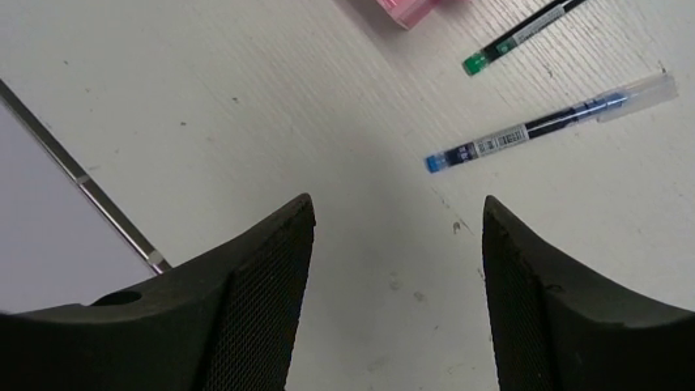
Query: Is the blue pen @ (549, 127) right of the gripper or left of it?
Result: right
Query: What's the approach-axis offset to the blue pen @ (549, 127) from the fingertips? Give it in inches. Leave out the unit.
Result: 4.1
